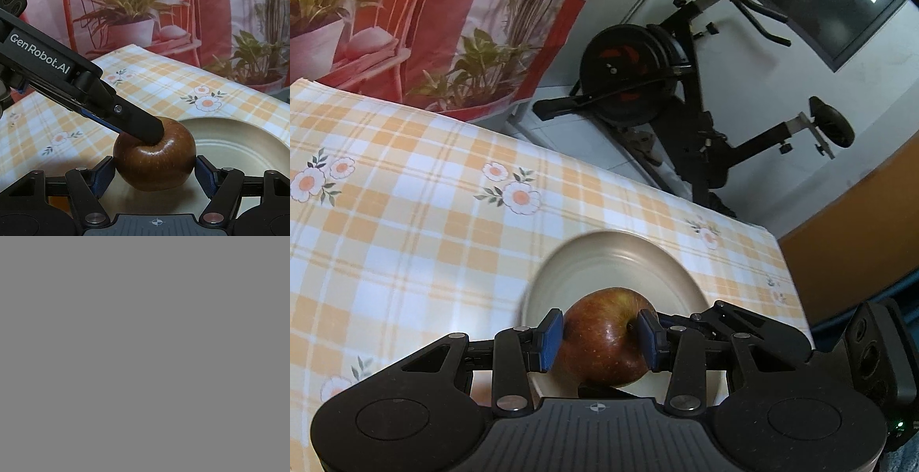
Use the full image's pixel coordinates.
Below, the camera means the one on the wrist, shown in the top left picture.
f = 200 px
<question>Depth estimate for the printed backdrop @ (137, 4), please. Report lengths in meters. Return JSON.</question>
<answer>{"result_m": 0.520}</answer>
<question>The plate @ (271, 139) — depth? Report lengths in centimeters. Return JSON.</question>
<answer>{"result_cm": 17.7}</answer>
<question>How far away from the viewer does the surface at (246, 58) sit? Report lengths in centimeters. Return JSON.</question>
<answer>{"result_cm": 64.2}</answer>
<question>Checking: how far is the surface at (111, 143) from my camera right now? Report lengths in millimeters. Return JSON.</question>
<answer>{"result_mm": 261}</answer>
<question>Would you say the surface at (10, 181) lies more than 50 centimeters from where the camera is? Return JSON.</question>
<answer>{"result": false}</answer>
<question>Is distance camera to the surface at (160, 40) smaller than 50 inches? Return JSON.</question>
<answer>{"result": true}</answer>
